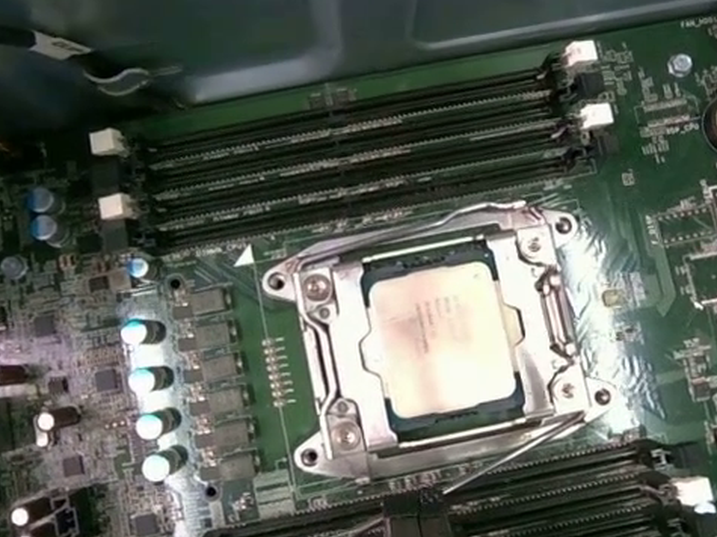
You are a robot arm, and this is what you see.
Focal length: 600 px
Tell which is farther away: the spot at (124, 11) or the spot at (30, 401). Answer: The spot at (30, 401)
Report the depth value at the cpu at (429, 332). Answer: 18.2 centimeters
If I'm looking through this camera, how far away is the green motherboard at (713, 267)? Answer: 19.1 centimeters
